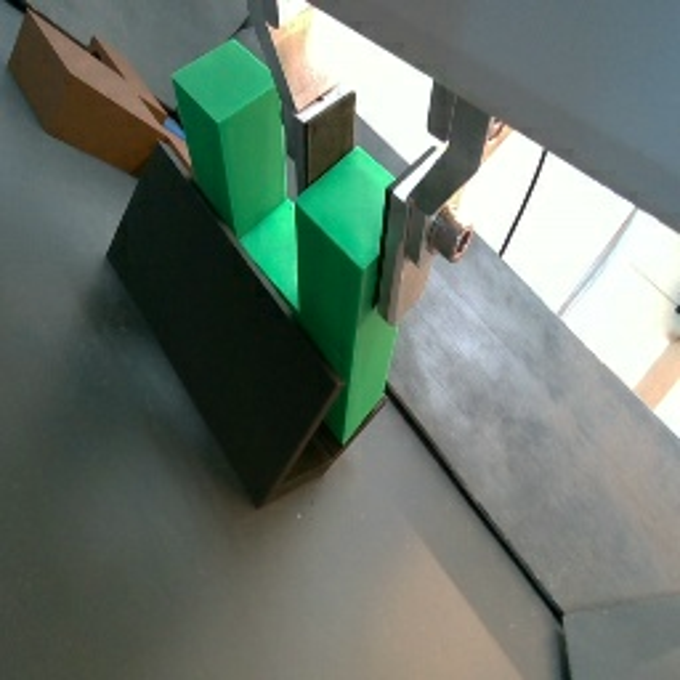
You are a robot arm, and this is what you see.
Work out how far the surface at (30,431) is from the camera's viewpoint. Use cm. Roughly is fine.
about 11 centimetres
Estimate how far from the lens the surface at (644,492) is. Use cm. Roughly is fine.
about 36 centimetres
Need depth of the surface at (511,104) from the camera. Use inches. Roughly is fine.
about 3 inches
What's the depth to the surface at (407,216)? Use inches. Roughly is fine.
about 4 inches
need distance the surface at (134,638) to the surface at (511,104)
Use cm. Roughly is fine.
about 11 centimetres
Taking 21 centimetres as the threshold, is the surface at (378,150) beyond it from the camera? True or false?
true
